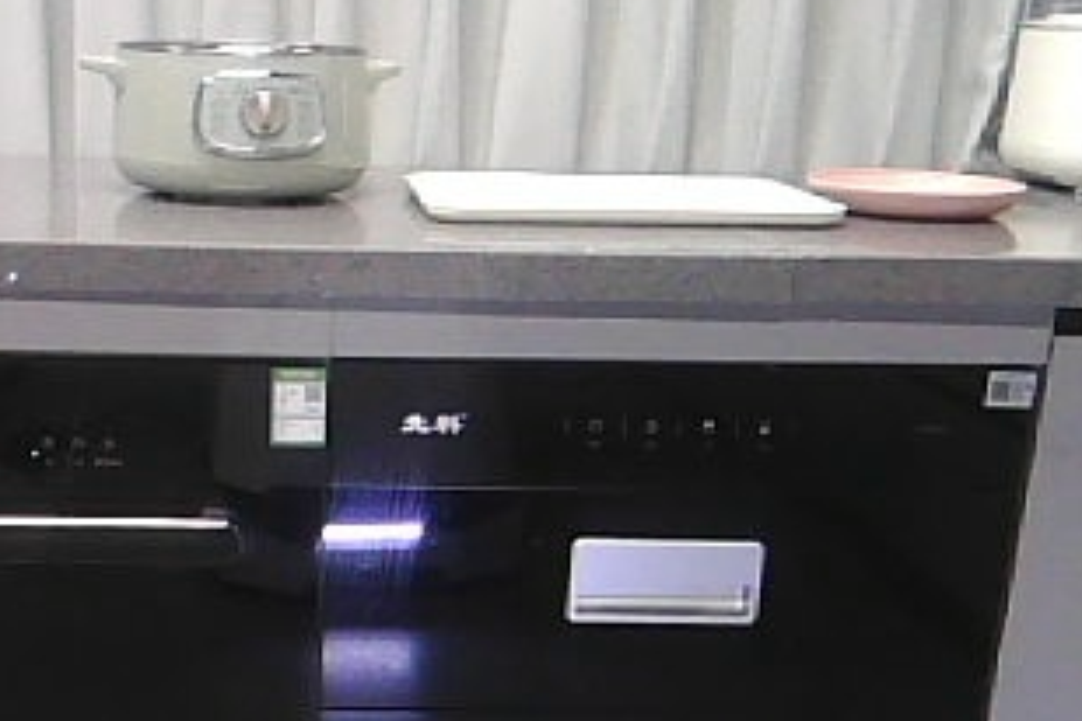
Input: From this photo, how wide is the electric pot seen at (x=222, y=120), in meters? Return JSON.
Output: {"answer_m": 0.13}
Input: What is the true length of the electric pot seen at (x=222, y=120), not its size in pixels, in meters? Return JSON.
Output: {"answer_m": 0.23}
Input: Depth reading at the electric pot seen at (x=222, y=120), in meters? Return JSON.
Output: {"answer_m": 1.54}
